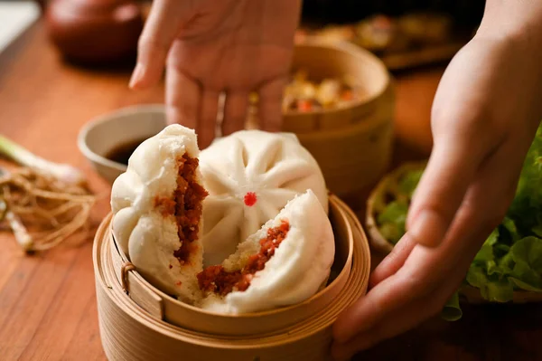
Query: Length of the bamboo steamer rim located at (226, 341)?
Result: 0.146 m
Query: Length of the steamed pork bun located at (162, 212)?
Result: 0.089 m
Query: What's the camera depth reading for the second bamboo steamer located at (350, 125)?
Result: 0.679 m
